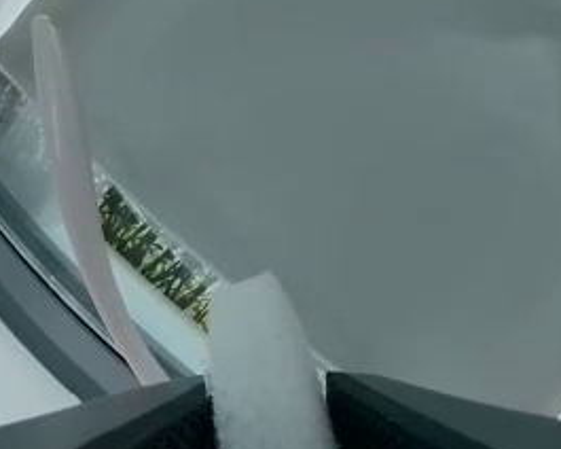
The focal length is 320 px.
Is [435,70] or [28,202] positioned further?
[28,202]

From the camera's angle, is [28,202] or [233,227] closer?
[233,227]

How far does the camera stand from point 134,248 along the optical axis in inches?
23.74

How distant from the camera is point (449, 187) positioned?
0.27 meters

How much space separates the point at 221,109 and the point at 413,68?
0.18m

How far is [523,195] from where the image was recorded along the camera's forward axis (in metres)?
0.27

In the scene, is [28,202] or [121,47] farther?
[28,202]

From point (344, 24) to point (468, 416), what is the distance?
1.008 feet

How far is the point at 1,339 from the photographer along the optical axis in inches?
13.88

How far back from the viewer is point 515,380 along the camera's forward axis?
0.935 ft

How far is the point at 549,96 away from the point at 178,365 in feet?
2.23

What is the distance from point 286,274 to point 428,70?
22.9cm

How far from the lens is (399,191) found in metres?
0.27

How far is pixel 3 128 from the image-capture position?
21.80 inches

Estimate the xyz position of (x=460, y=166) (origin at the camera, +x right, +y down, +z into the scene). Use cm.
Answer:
(16.6, -5.4, 27.0)

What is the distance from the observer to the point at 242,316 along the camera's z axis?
3.98 inches

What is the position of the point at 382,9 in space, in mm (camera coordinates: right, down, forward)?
(96, -204, 262)

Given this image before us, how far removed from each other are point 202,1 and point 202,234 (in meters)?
0.22

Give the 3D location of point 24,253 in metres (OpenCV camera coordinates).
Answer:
(-0.438, 0.050, 0.463)

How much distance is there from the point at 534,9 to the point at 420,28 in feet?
0.50

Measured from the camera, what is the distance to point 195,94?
27.2cm
